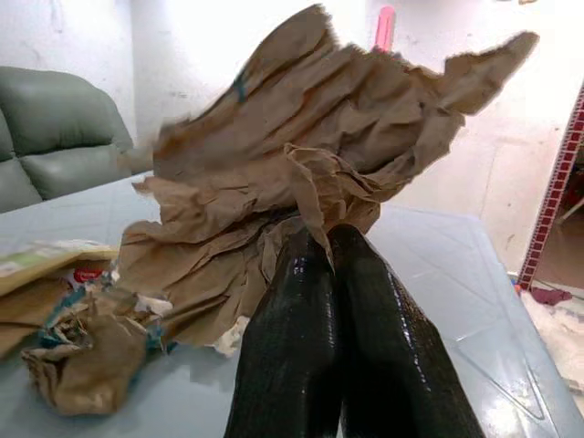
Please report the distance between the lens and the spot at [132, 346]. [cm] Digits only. 26.9
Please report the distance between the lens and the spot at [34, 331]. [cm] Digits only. 31.4
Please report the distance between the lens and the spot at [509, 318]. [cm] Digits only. 41.8
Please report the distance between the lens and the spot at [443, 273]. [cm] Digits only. 52.2
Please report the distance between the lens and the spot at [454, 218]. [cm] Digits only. 77.0
